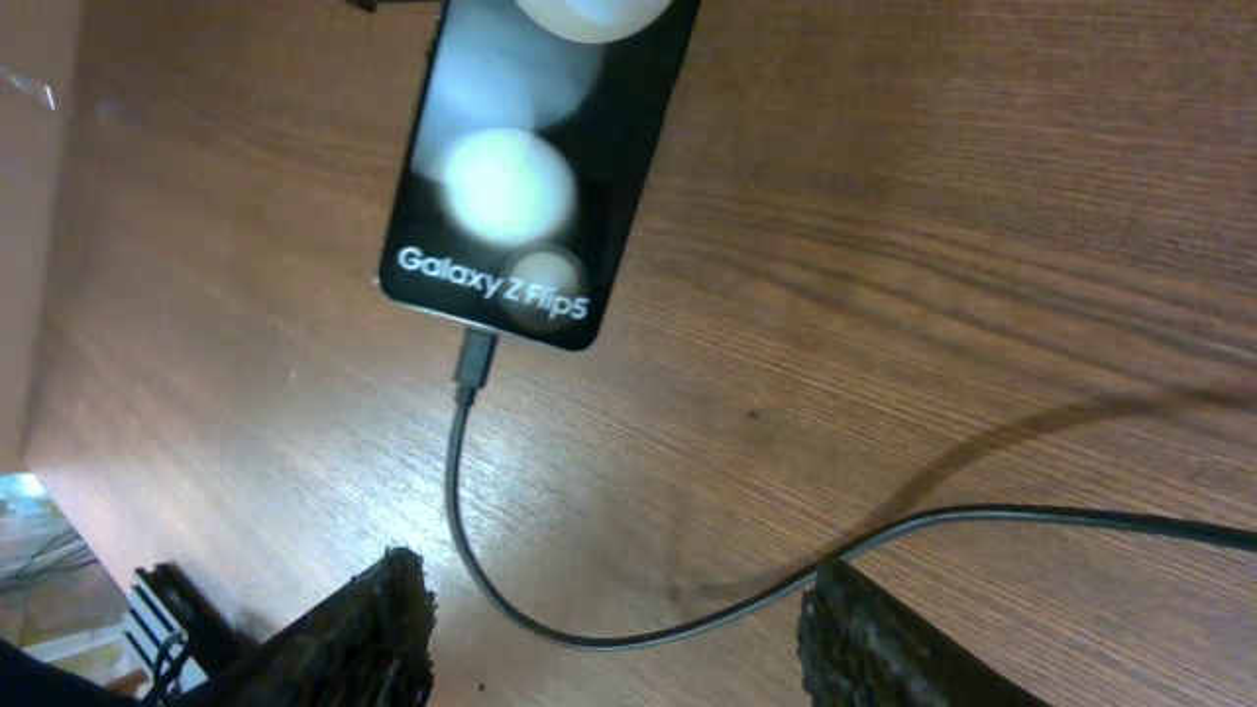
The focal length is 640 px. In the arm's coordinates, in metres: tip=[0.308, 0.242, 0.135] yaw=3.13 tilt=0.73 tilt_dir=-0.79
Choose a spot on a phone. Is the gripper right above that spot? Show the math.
Phone: pixel (552, 69)
Where the gripper would land: (853, 474)
Error right in the image: about -0.063 m
Error up in the image: about 0.122 m
Image right, in the arm's axes = (cos(yaw), sin(yaw)) = (cos(3.13), sin(3.13)) = (-1.000, 0.012)
Image up, in the arm's axes = (-sin(yaw), cos(yaw)) = (-0.012, -1.000)
Move = error right * image right + error up * image up = -0.063 * (-1.000, 0.012) + 0.122 * (-0.012, -1.000) = (0.062, -0.123) m
New position = tip + move = (0.308, 0.242) + (0.062, -0.123) = (0.370, 0.119) m
Length of the move = sqrt(0.062^2 + (-0.123)^2) = 0.138 m
Lined up (within 0.02 m)? 0.138 >= 0.02, so no
